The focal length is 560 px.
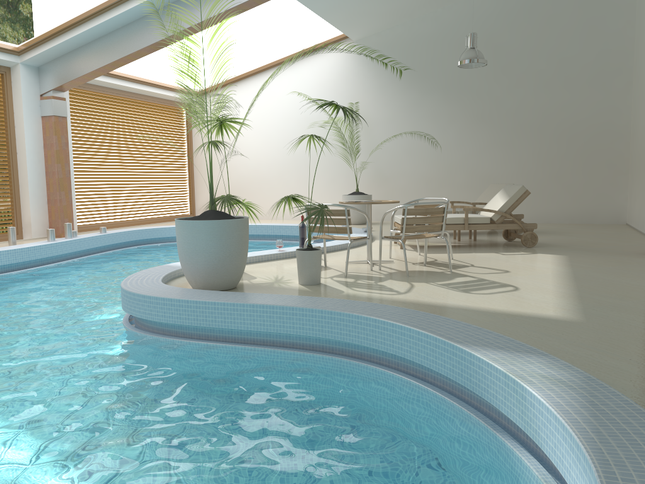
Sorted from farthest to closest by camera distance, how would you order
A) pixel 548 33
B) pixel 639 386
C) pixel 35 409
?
pixel 548 33 → pixel 35 409 → pixel 639 386

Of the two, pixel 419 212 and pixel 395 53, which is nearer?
pixel 419 212

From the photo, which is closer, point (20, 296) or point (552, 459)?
point (552, 459)

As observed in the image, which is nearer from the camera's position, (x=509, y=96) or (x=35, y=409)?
(x=35, y=409)

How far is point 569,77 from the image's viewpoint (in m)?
11.3

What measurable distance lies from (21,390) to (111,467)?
1.29 m

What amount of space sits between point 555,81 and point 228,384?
34.3 ft

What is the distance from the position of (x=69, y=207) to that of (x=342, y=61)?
6799 millimetres

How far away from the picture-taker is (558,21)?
11.3 m

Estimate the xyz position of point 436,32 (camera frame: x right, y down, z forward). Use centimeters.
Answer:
(249, -456, 1216)

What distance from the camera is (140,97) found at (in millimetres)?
12819

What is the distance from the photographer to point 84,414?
2982mm

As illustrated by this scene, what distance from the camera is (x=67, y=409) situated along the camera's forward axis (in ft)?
10.0

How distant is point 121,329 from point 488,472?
3395 millimetres

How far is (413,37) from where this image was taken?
486 inches

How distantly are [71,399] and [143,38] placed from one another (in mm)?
7378

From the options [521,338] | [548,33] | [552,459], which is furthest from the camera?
[548,33]

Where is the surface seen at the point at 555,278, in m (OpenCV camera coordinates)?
(2.23, 0.35, 5.33)

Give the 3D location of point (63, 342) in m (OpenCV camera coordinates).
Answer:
(-2.02, 0.78, 4.36)

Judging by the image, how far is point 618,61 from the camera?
10.9m

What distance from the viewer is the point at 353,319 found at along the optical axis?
3742mm

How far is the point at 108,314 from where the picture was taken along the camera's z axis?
208 inches

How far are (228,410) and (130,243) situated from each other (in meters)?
8.52
